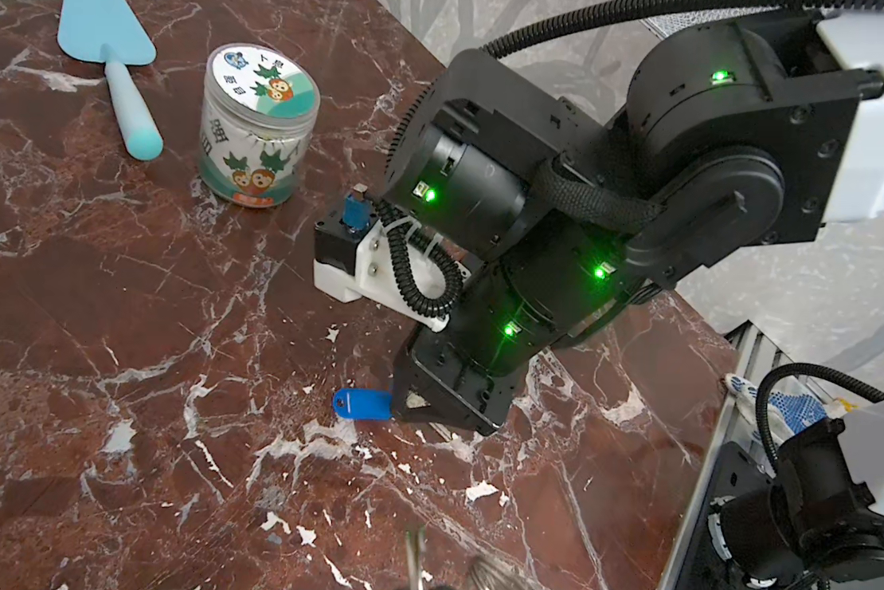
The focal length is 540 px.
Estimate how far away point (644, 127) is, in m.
0.21
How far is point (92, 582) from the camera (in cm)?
27.8
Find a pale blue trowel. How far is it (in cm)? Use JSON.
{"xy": [100, 35], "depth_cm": 46.3}
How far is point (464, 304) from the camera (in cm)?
29.5
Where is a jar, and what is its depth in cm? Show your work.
Position in the image: (260, 88)
Endpoints: (201, 121), (311, 132)
Span in the image = sqrt((311 - 201)^2 + (132 - 121)^2) = 111 px
Physical span: about 8.0 cm
Distance from the camera = focal length * physical span / span in the image = 540 * 8.0 / 111 = 38.9 cm
